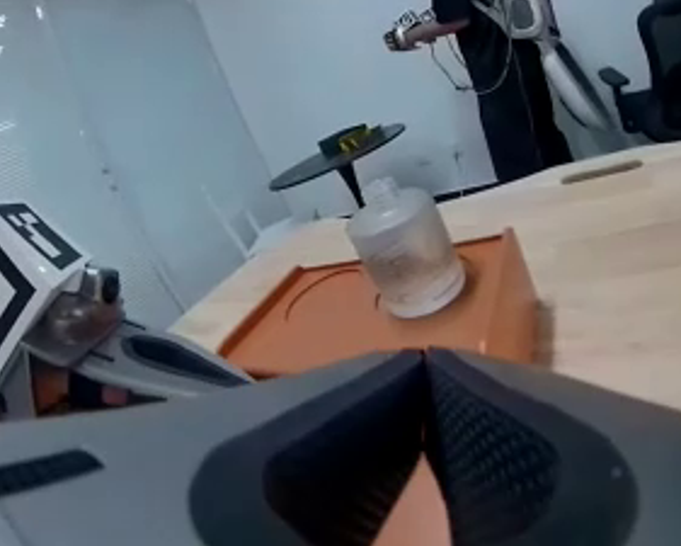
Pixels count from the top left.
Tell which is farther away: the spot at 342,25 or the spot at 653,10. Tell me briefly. I think the spot at 342,25.
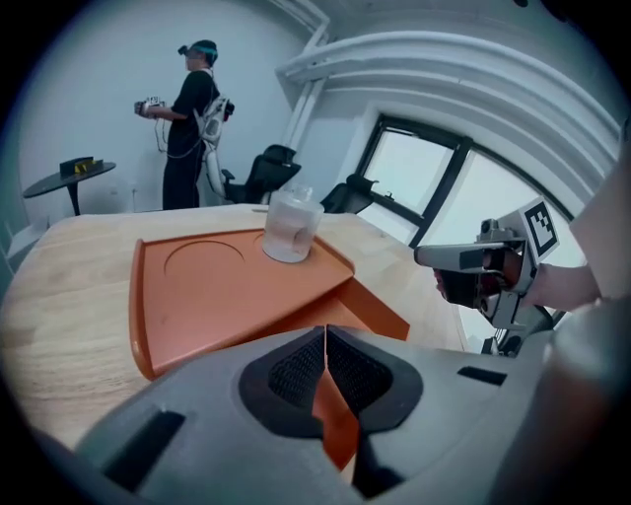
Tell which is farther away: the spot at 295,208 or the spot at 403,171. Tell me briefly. I think the spot at 403,171.
